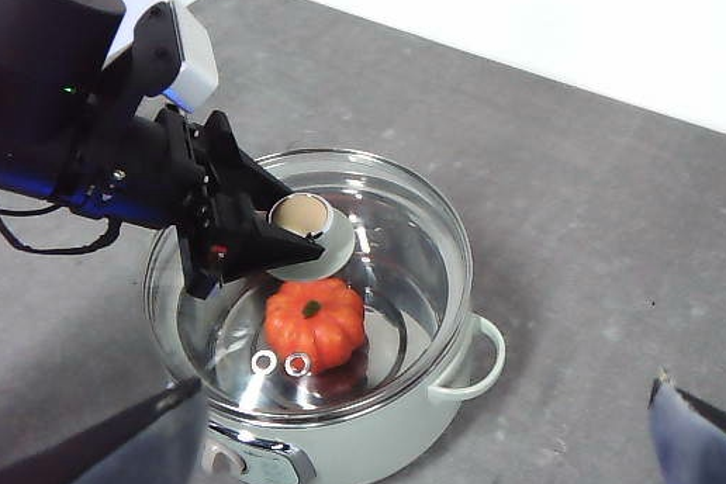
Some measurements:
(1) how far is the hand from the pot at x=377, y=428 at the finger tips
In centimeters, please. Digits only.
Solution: 30.7
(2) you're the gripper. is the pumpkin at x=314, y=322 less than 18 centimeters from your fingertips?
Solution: No.
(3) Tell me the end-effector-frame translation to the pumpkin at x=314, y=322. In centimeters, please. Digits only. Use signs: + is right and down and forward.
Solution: (-8.8, 13.9, 32.2)
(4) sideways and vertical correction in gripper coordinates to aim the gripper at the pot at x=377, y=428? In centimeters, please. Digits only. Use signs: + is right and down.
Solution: (-3.5, 18.1)
